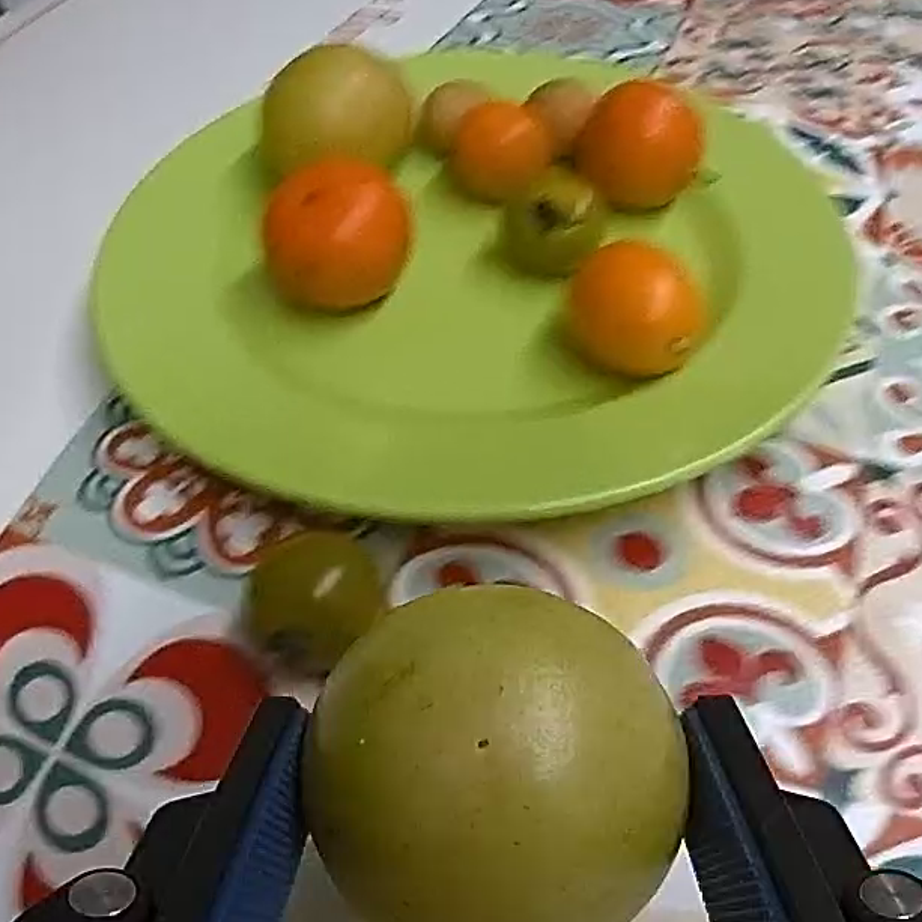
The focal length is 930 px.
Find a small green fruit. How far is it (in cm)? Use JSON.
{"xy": [313, 588], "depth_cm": 17.2}
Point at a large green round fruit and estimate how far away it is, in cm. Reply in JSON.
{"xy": [494, 776], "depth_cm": 9.1}
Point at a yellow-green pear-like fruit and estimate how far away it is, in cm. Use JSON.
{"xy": [336, 107], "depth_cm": 25.5}
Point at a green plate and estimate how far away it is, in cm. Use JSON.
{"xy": [333, 397], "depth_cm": 22.2}
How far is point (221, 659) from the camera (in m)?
0.186
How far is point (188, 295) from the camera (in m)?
0.245
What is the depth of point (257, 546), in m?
0.205
